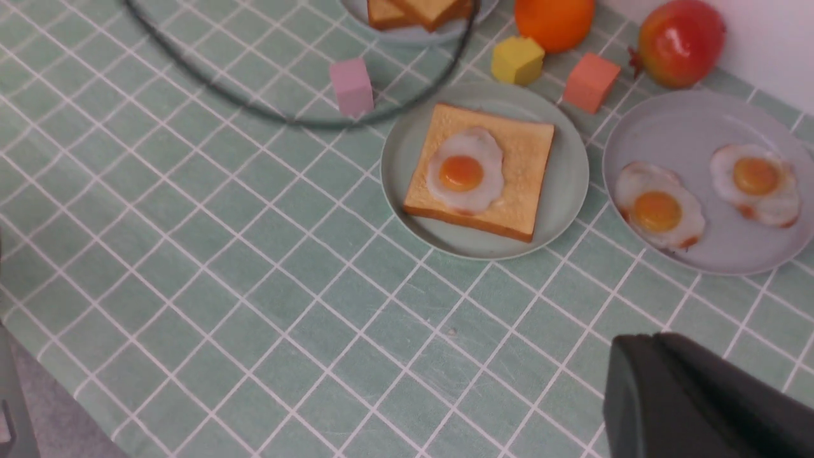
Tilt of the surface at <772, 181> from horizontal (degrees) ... 4
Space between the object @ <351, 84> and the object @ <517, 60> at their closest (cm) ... 12.1
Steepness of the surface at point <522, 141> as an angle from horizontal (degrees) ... 4
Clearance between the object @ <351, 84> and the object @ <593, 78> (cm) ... 18.6
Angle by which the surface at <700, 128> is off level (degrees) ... 3
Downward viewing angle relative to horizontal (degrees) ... 64
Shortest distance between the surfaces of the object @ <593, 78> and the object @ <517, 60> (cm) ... 3.0
